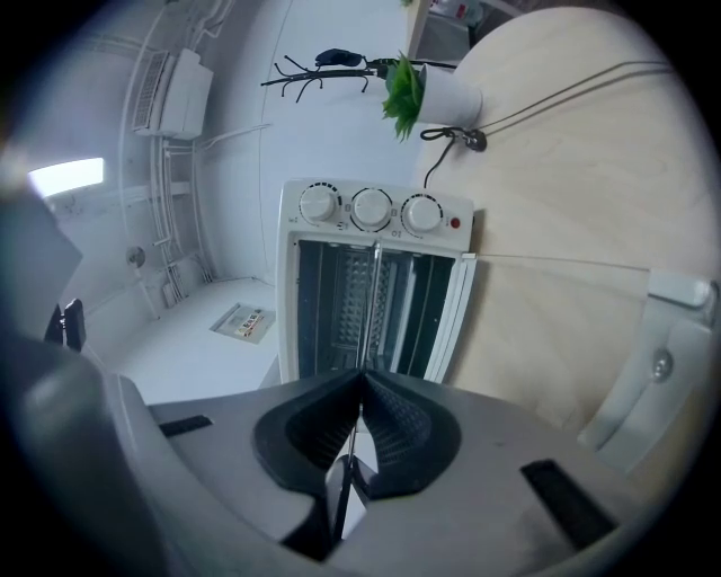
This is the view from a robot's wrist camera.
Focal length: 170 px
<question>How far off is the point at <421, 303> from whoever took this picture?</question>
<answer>around 0.9 ft</answer>
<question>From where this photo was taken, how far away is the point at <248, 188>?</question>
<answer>around 5.0 ft</answer>
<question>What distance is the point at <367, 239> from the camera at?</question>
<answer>around 0.7 ft</answer>
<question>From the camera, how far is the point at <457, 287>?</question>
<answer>around 0.7 ft</answer>
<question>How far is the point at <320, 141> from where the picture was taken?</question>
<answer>around 4.3 ft</answer>
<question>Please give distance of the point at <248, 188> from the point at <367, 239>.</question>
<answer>around 6.7 ft</answer>
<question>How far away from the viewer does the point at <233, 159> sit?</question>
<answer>around 4.5 ft</answer>
